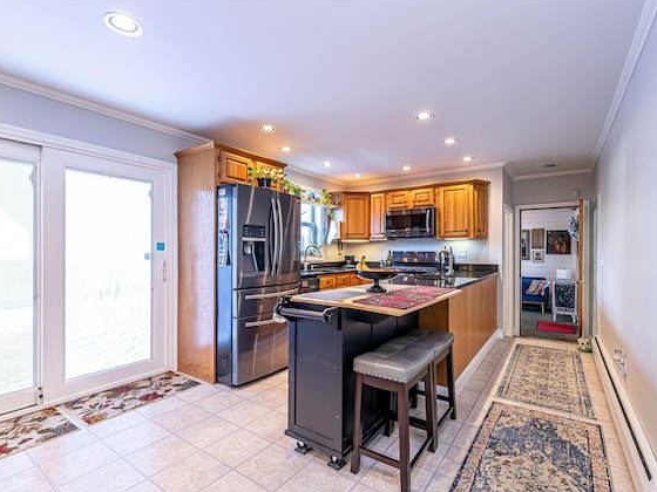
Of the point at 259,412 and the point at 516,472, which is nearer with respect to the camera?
the point at 516,472

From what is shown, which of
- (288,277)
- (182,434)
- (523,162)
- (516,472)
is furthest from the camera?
(523,162)

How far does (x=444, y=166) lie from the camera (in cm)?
493

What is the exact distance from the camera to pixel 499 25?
1820 mm

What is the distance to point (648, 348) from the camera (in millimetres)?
1828

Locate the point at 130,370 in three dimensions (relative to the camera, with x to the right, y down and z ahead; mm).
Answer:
(-1896, 1200, 3200)

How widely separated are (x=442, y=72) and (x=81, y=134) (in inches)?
117

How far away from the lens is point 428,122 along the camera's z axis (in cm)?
321

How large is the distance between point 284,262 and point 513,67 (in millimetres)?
2558

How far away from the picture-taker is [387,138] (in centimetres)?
368

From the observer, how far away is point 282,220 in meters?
3.50

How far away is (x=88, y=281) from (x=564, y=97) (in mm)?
4354

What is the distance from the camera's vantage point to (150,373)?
3362 mm

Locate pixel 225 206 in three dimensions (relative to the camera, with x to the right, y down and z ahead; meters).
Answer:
(-0.97, -0.37, 3.14)

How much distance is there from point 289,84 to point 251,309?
6.59ft

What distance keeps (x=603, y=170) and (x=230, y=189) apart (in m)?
4.04

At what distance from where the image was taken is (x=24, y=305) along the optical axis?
8.62 feet

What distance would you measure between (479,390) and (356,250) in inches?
140

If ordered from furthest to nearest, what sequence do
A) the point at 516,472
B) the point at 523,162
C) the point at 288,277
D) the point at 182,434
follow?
the point at 523,162 > the point at 288,277 > the point at 182,434 > the point at 516,472

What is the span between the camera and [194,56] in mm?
2173

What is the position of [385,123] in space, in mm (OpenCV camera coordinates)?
(558, -1198, 3247)

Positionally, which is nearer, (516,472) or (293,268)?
(516,472)

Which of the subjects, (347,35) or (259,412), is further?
(259,412)
